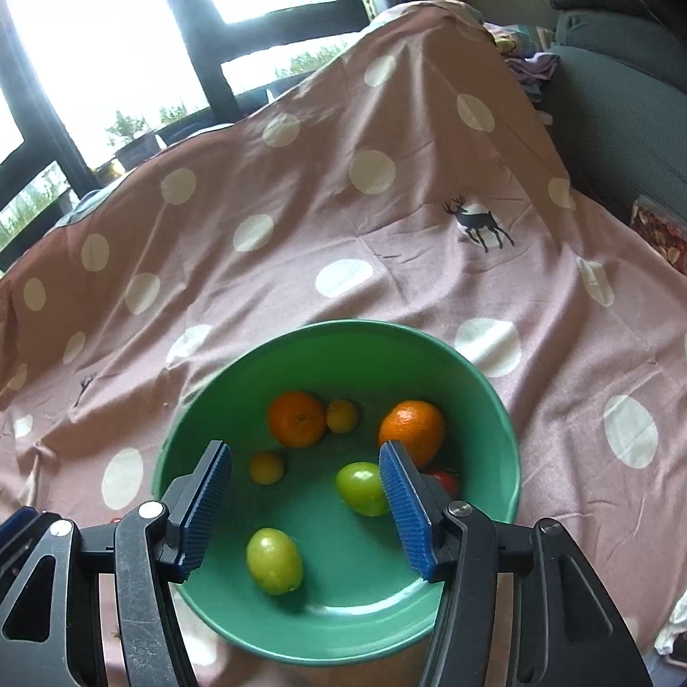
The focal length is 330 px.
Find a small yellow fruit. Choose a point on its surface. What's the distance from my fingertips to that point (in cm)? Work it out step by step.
Where the fingertips would meet: pixel (311, 452), depth ~ 12.9 cm
Small yellow fruit: pixel (341, 416), depth ~ 23.6 cm
Forward = object depth - fingertip depth = 23.6 - 12.9 = 10.7 cm
Right of the fingertips ~ 2.2 cm
Down from the fingertips ~ 0.3 cm
Distance = sqrt(forward**2 + right**2 + down**2) = sqrt(10.7**2 + 2.2**2 + 0.3**2) = 10.9 cm
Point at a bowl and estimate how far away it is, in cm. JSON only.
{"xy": [361, 604], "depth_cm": 16.1}
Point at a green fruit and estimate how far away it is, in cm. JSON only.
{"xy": [273, 559], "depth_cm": 17.0}
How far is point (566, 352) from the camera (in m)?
0.227
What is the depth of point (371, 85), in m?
0.367
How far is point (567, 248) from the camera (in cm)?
30.1
